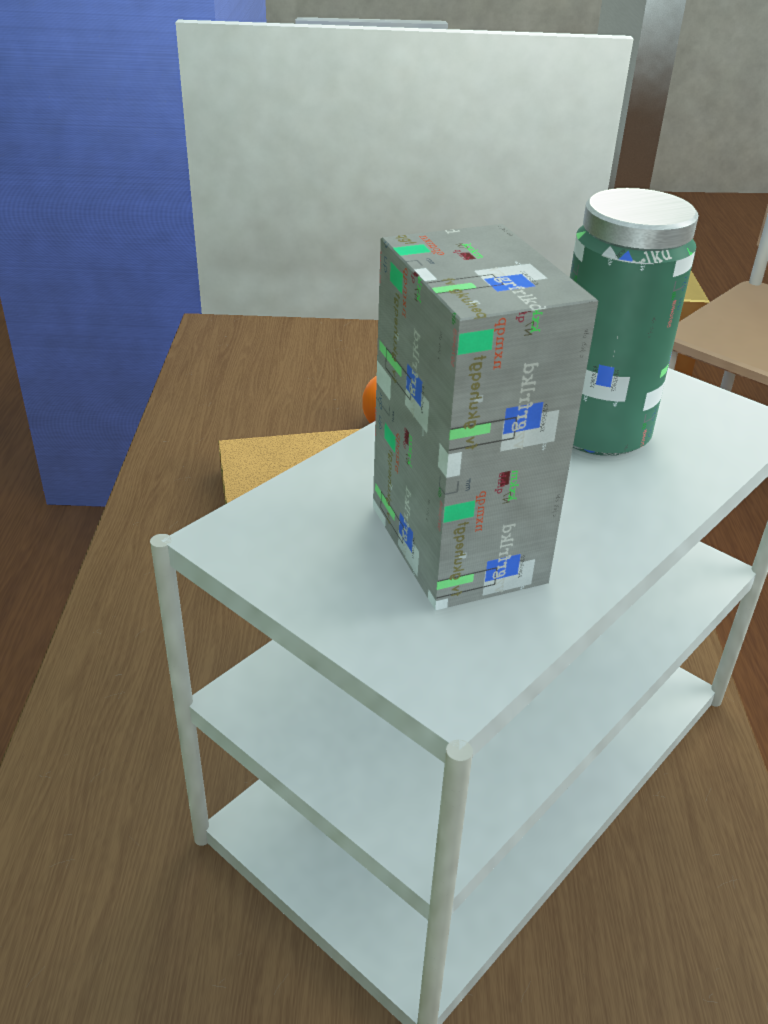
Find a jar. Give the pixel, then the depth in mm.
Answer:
(634,310), 561 mm

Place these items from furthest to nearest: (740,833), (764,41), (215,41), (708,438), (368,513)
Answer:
(764,41)
(215,41)
(740,833)
(708,438)
(368,513)

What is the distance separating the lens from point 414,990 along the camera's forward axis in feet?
2.02

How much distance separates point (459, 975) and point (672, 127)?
13.256 ft

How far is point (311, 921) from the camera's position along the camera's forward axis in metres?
0.65

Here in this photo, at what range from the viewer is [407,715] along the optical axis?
1.482 ft

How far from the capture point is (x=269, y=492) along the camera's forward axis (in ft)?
1.92

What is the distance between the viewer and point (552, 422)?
0.46 metres

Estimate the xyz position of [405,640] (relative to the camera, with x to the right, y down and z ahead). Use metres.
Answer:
(0.011, 0.065, 0.489)

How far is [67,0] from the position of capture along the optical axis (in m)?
1.63

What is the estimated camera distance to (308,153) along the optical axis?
144.5 centimetres

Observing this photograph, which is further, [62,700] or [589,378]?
[62,700]

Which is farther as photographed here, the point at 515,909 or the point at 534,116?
the point at 534,116

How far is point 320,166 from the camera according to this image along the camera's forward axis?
1.46m

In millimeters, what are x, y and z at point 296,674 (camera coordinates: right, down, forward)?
(-58, 109, 649)

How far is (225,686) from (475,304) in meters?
0.33

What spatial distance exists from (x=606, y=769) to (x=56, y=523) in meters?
1.74

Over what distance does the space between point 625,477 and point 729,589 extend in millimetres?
181
